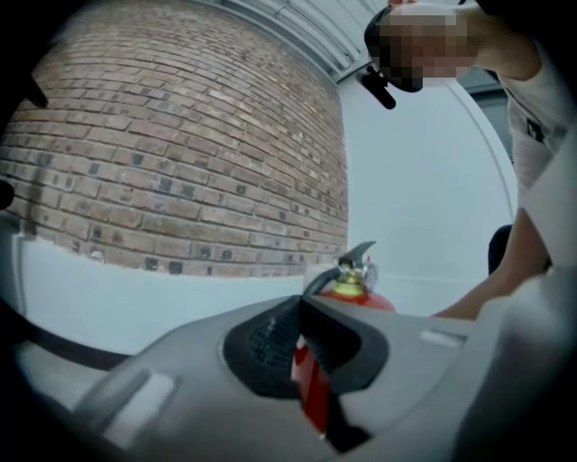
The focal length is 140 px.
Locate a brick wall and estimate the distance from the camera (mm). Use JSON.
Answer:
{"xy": [180, 135], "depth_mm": 333}

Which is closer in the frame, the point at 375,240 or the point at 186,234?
the point at 186,234

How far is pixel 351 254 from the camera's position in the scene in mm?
178

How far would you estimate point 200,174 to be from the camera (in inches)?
15.26

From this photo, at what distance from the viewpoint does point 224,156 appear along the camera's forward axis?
1.440 feet

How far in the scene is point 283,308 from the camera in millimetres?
85

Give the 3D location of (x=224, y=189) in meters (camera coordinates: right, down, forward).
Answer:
(-0.244, -0.137, 0.441)

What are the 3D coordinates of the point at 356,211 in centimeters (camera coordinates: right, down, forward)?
(45.9, -12.4, 94.0)

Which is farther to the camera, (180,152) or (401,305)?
(401,305)

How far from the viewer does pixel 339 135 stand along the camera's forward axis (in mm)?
1021

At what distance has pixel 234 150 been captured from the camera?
0.47m

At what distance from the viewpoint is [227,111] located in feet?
1.44

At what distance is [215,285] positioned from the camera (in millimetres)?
393

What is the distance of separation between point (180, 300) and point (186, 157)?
1.502 feet

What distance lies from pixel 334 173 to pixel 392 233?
21.73 inches

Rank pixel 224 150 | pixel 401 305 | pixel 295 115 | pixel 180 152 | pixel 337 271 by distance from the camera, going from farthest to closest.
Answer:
pixel 295 115
pixel 401 305
pixel 224 150
pixel 180 152
pixel 337 271

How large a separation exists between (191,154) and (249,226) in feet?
1.08

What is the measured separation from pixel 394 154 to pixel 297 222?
0.84 meters
